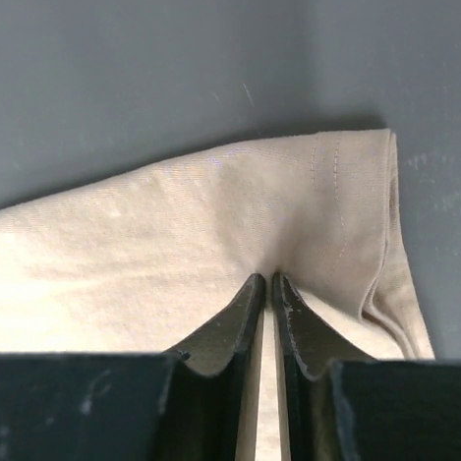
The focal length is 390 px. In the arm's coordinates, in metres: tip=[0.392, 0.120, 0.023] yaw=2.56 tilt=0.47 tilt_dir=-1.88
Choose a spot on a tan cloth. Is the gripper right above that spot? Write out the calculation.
Tan cloth: pixel (119, 263)
Spot straight below the gripper: (270, 274)
Error right in the picture ≈ -0.060 m
Error up in the picture ≈ 0.002 m
Picture right, in the arm's axes = (cos(yaw), sin(yaw)) = (cos(2.56), sin(2.56)) = (-0.836, 0.549)
Picture up, in the arm's axes = (-sin(yaw), cos(yaw)) = (-0.549, -0.836)
Move = error right * picture right + error up * picture up = -0.060 * (-0.836, 0.549) + 0.002 * (-0.549, -0.836) = (0.049, -0.035) m
Goal = tip + move = (0.392, 0.120) + (0.049, -0.035) = (0.441, 0.085) m
Length of the move = sqrt(0.049^2 + (-0.035)^2) = 0.060 m
Lined up (within 0.02 m)? 0.060 >= 0.02, so no
